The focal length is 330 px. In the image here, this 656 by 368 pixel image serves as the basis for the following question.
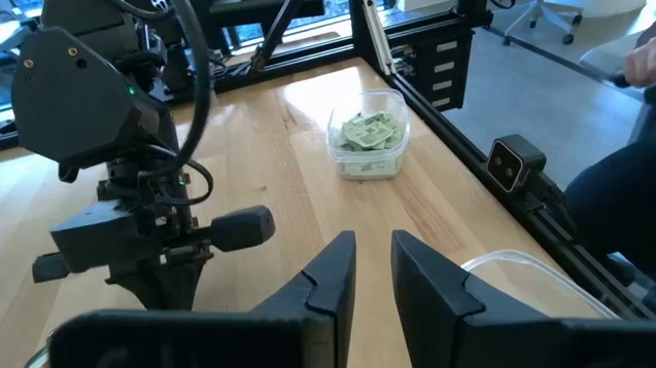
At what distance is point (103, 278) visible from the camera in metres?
0.357

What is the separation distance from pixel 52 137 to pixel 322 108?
1.331ft

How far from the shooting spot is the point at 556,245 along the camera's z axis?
29.8cm

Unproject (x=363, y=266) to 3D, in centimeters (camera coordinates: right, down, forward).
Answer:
(3.3, 7.9, 31.6)

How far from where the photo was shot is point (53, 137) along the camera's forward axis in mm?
196

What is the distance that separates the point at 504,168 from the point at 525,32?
120.21 inches

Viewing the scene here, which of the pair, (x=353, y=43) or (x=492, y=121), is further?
(x=492, y=121)

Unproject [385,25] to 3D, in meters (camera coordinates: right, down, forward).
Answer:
(0.127, -0.350, 0.733)

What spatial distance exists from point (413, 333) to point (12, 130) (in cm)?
82.8

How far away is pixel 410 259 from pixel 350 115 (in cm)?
40.8

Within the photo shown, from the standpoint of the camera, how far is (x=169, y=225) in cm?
25.1

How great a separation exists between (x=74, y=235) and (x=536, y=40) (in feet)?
10.452

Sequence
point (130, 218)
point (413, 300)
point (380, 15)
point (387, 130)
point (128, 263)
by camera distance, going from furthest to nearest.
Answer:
point (380, 15) → point (387, 130) → point (128, 263) → point (130, 218) → point (413, 300)

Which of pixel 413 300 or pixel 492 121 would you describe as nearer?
pixel 413 300

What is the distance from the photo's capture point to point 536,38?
2.612 metres

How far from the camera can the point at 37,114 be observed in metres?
0.195

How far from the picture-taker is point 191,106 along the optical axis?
0.627m

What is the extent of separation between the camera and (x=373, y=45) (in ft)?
2.127

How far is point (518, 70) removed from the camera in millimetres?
2277

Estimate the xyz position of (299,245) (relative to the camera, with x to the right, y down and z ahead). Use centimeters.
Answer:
(-3.0, 6.4, 34.8)

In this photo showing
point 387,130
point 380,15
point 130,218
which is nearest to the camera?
point 130,218

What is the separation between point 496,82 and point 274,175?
2.214 metres

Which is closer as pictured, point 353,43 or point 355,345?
point 355,345
